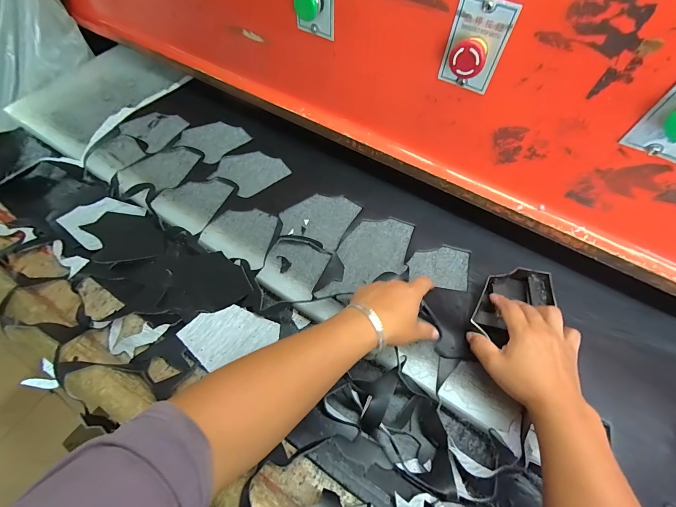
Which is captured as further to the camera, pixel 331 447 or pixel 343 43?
pixel 343 43

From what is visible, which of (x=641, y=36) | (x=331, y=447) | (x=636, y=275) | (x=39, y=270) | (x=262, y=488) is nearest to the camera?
(x=641, y=36)

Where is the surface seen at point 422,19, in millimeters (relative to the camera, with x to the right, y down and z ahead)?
(95, -263, 353)

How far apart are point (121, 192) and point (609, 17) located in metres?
0.68

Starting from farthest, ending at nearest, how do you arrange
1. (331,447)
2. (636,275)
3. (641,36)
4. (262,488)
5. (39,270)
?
(39,270) > (636,275) > (331,447) > (262,488) > (641,36)

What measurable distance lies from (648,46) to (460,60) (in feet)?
0.51

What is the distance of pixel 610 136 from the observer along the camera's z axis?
33.9 cm

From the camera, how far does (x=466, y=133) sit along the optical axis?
43.0 centimetres

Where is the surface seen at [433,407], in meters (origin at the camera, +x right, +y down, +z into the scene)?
(0.121, 0.196, 0.398)

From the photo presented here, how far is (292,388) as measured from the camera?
293mm

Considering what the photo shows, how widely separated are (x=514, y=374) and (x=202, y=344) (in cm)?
39.1

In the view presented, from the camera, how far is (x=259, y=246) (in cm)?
49.6

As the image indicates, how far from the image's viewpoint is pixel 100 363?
0.39 metres

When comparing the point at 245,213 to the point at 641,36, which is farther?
the point at 245,213

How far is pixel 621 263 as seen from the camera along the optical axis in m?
0.42

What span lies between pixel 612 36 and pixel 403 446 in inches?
18.96

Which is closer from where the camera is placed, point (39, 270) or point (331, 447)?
point (331, 447)

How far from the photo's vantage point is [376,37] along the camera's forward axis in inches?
15.62

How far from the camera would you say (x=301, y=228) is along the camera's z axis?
0.51m

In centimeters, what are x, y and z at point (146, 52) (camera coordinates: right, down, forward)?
(-40.4, -42.4, 66.2)

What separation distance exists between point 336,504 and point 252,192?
1.497 ft

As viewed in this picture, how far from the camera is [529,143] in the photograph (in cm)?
39.1

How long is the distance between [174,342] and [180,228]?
0.599 ft
